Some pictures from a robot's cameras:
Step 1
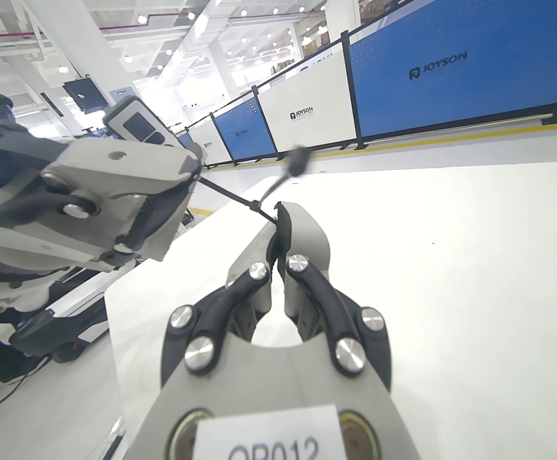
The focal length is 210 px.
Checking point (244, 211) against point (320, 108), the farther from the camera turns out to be point (320, 108).
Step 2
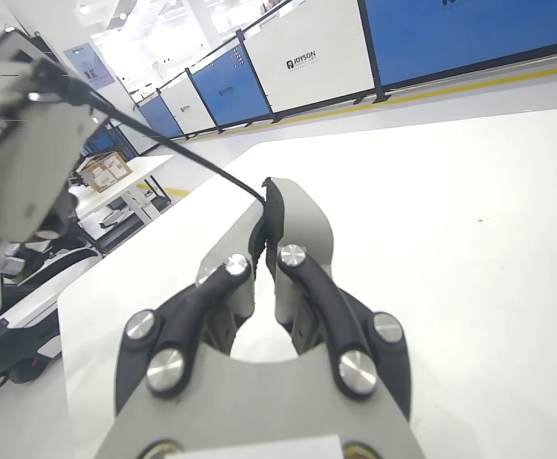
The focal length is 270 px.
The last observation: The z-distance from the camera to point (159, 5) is 4.317 metres.
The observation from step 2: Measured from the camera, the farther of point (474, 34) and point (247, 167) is point (474, 34).
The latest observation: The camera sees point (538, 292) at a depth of 0.186 metres.
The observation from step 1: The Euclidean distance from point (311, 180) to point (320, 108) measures 2.227 metres.
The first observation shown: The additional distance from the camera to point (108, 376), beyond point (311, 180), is 0.536 metres.
